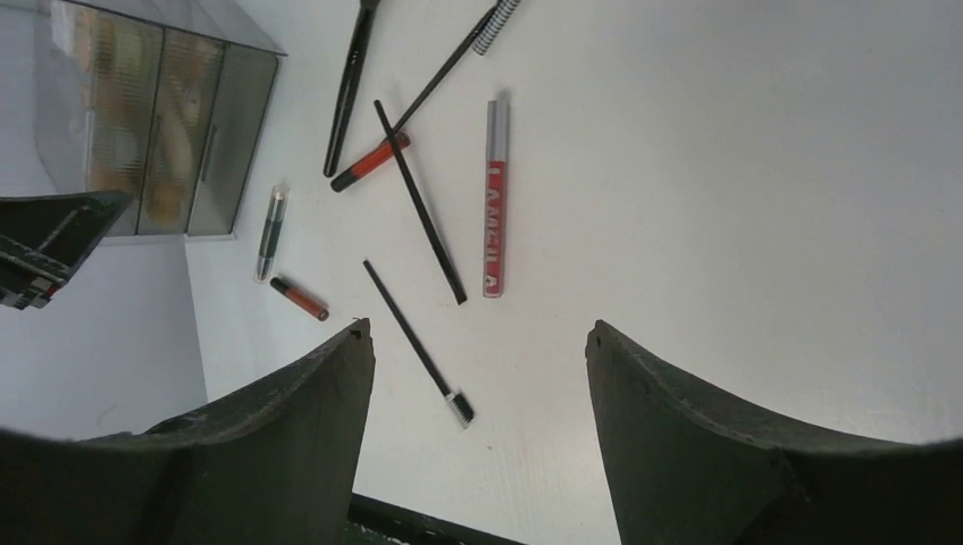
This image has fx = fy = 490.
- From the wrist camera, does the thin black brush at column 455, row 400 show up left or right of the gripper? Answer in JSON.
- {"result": "left"}
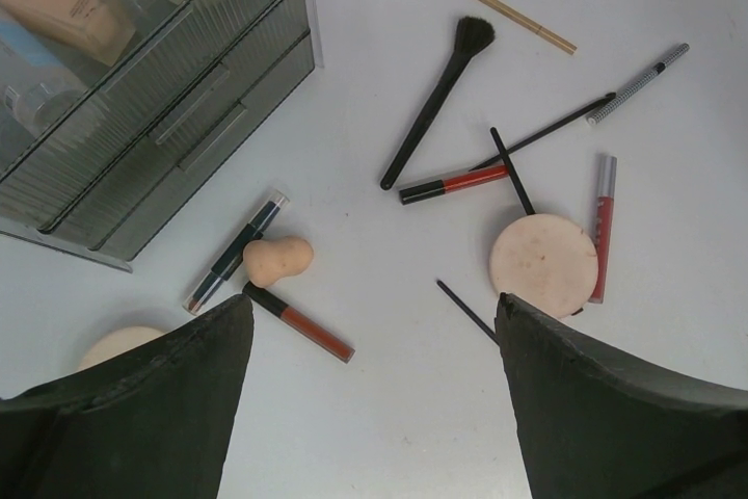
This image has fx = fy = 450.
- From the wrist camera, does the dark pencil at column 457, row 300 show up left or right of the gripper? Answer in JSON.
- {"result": "right"}
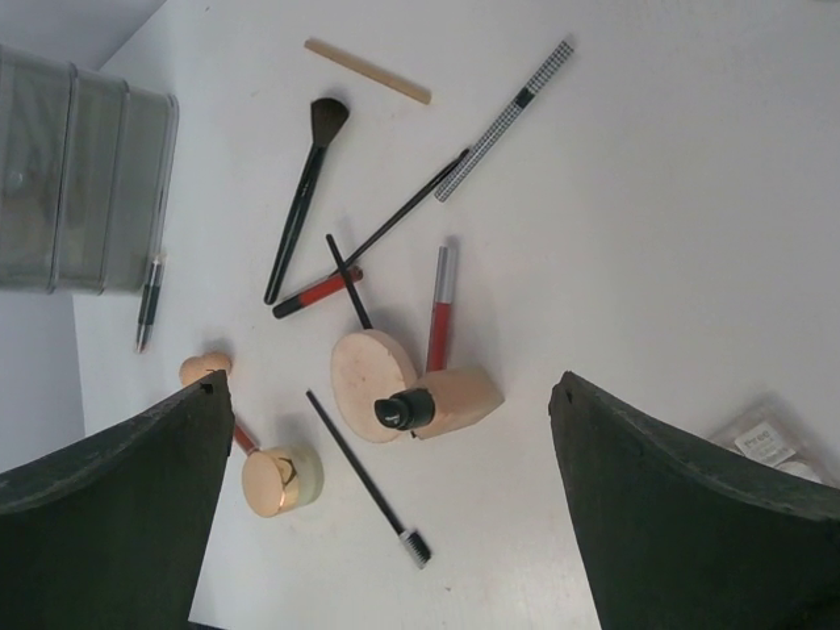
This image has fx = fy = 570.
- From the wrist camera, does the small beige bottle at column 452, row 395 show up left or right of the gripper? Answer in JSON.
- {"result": "right"}
